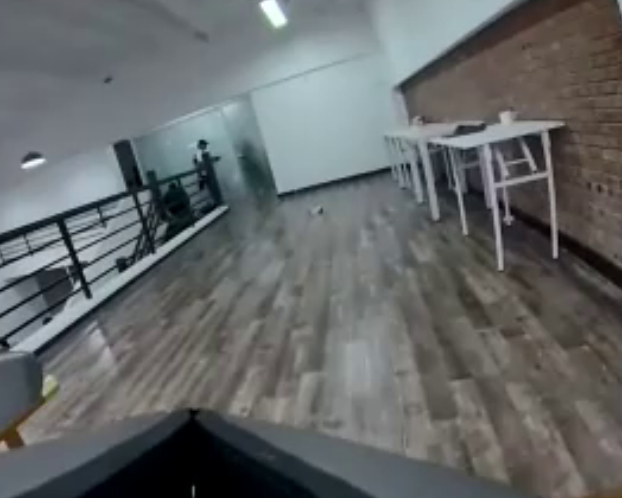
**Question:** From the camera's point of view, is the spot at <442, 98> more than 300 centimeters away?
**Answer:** yes

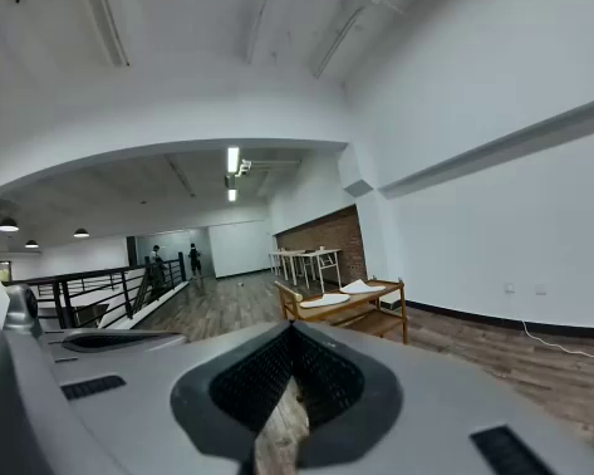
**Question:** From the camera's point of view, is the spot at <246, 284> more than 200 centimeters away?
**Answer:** yes

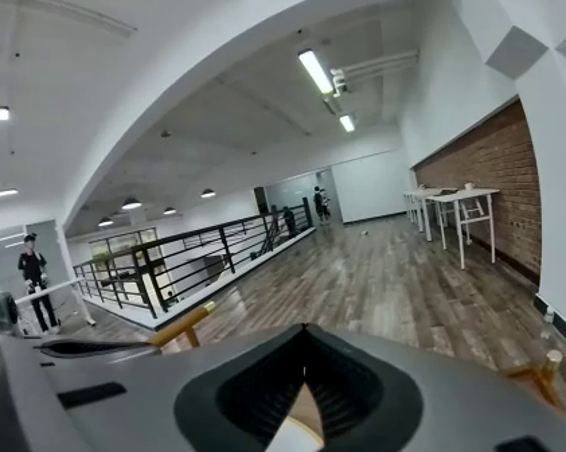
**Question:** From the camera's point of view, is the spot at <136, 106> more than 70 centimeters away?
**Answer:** yes

